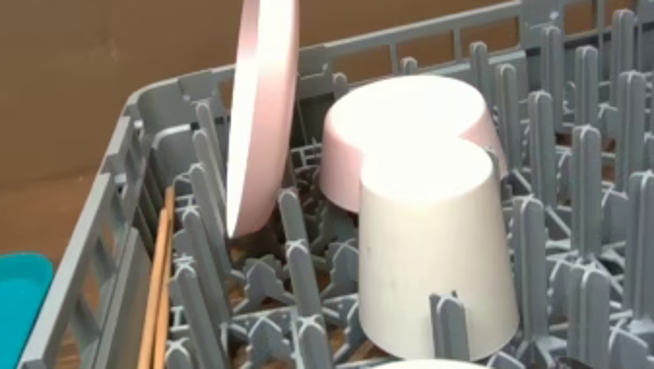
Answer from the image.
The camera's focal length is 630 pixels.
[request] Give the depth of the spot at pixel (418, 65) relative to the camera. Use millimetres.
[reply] The camera is 539 mm from the spot at pixel (418, 65).
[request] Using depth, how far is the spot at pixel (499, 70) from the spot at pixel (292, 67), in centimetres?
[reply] Roughly 25.1 cm.
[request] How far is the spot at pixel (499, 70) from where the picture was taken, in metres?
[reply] Estimated at 0.511 m.
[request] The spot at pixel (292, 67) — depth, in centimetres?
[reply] The camera is 31.2 cm from the spot at pixel (292, 67).
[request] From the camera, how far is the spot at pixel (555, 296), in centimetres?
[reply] Depth: 34.5 cm.
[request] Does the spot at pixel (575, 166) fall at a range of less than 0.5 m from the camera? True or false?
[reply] True.
